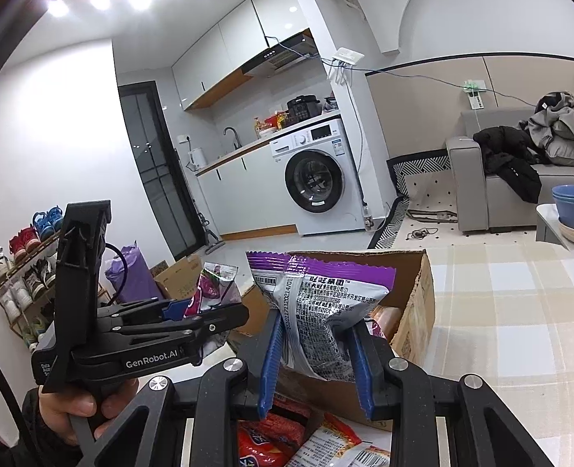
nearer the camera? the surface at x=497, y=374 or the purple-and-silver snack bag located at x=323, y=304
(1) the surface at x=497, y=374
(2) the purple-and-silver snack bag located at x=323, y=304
2

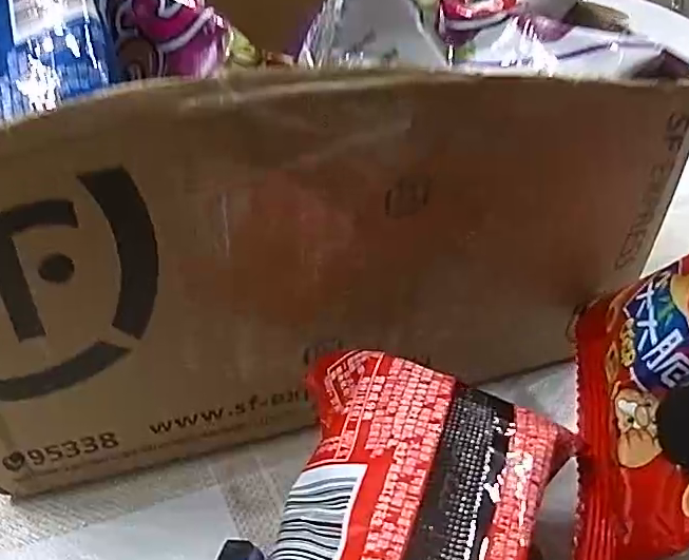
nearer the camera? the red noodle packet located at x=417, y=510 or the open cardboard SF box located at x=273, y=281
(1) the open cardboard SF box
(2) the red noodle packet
2

